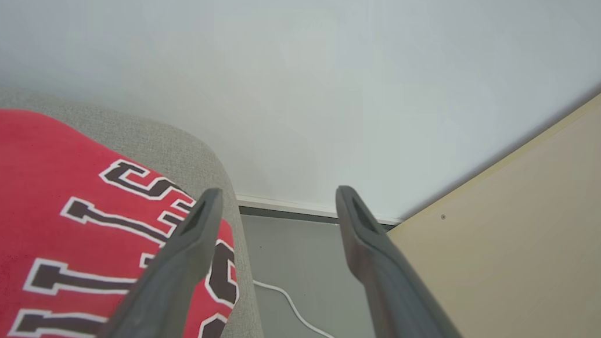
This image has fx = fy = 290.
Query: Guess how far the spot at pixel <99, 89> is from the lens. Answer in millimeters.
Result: 378
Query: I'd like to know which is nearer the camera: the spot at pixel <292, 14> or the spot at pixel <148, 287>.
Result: spot at pixel <148, 287>
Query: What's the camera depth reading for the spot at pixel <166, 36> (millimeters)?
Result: 357
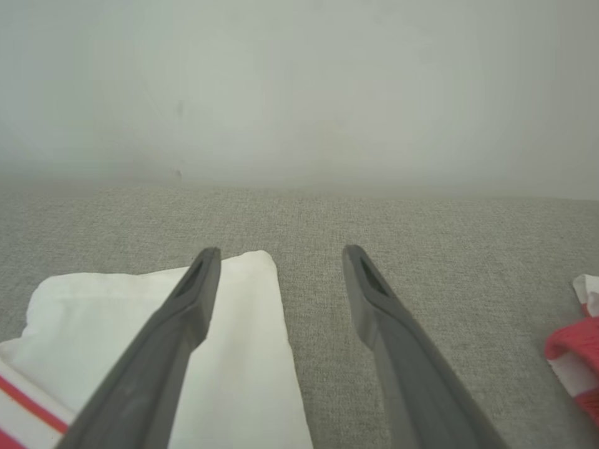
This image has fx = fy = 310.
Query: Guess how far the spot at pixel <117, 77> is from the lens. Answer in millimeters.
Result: 343
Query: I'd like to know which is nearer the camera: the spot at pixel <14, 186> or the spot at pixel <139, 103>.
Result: spot at pixel <14, 186>
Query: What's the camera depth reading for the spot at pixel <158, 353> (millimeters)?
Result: 68
